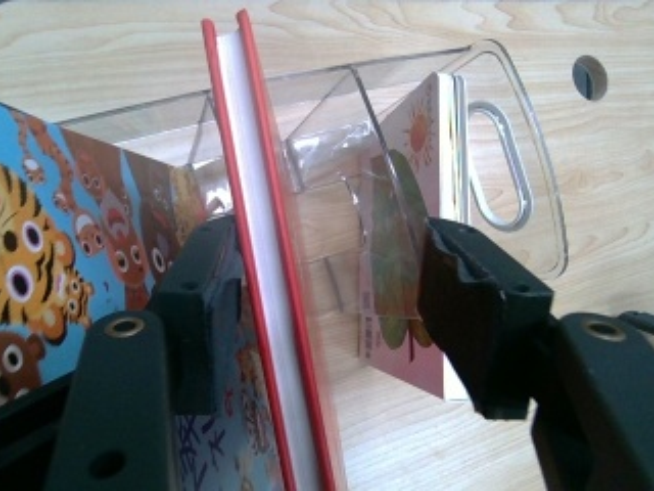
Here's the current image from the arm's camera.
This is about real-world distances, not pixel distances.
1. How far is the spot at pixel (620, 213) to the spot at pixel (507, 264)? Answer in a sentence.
Between the spot at pixel (620, 213) and the spot at pixel (507, 264), the distance is 48.6 cm.
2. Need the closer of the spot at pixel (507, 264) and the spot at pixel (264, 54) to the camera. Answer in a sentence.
The spot at pixel (507, 264) and the spot at pixel (264, 54) differ in depth, and the closer of them is the spot at pixel (507, 264).
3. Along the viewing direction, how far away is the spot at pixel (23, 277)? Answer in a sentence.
The photo places the spot at pixel (23, 277) at a depth of 10.2 cm.
